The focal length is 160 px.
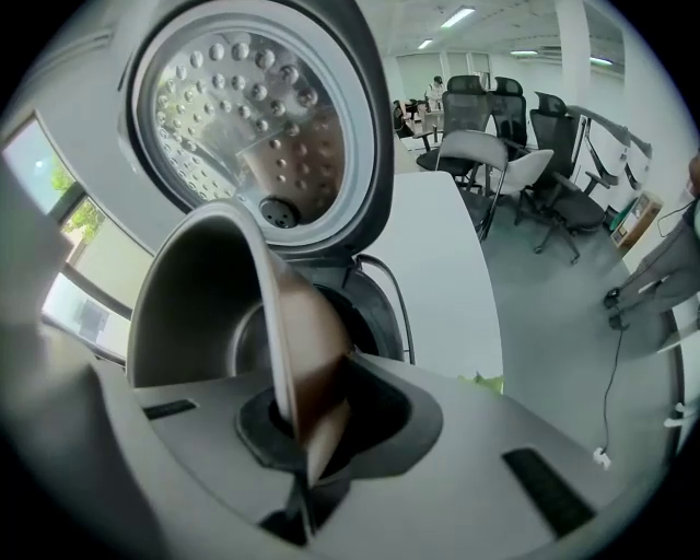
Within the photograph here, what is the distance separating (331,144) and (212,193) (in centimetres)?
14.9

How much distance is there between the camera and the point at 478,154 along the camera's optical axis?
708 mm

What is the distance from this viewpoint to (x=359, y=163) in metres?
0.10

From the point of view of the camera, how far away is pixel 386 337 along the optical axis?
0.15m

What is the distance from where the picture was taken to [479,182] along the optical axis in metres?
0.90

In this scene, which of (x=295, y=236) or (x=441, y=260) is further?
(x=441, y=260)

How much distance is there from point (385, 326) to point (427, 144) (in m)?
1.84

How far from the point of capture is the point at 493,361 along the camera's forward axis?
225mm

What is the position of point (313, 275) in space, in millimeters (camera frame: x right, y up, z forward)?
(-47, 0, 218)

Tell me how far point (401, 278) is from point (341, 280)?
23.2cm

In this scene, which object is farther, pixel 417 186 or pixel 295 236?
pixel 417 186

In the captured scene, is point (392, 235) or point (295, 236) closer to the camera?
point (295, 236)

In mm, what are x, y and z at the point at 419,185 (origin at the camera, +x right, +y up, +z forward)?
(268, 339, 552)

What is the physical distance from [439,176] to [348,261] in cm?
62.5

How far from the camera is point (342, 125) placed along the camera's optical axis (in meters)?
0.08

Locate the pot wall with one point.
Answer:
(208, 306)

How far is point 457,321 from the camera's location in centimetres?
29.1

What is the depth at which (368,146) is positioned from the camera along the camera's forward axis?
81 millimetres
